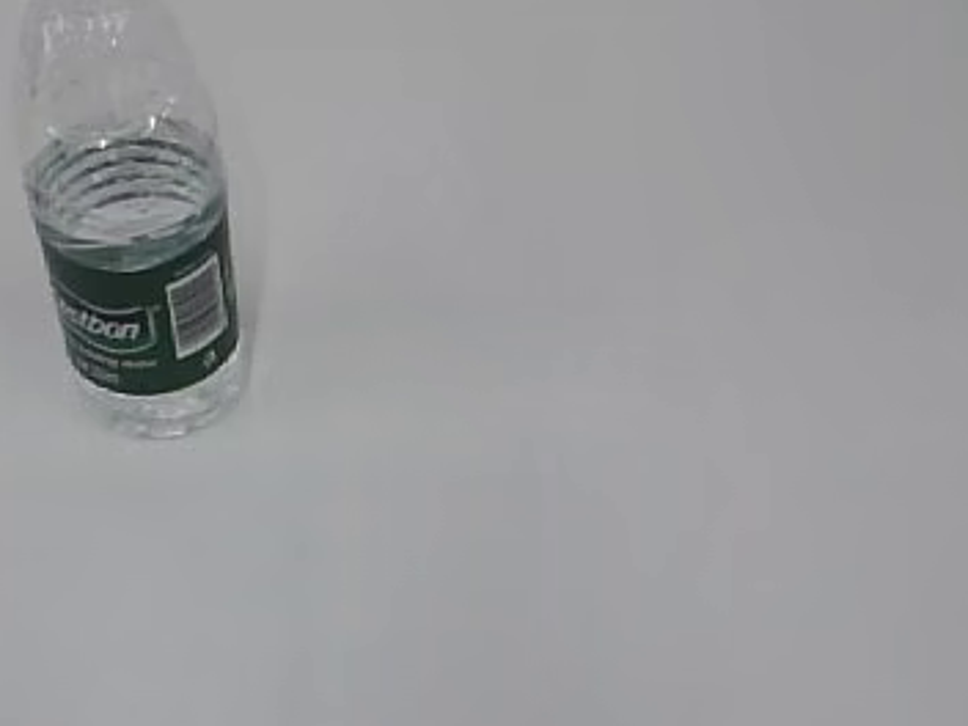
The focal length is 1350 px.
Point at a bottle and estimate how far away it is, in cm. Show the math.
Pixel: (130, 188)
Edges: (26, 190), (223, 165)
Size in the image = √((223 − 26)² + (190 − 165)²) = 199 px
Actual size ≈ 5.7 cm
Distance = focal length × actual size / size in the image = 1350 × 5.7 / 199 = 38.7 cm
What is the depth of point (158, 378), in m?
0.427
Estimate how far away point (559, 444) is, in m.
0.446
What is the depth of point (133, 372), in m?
0.424
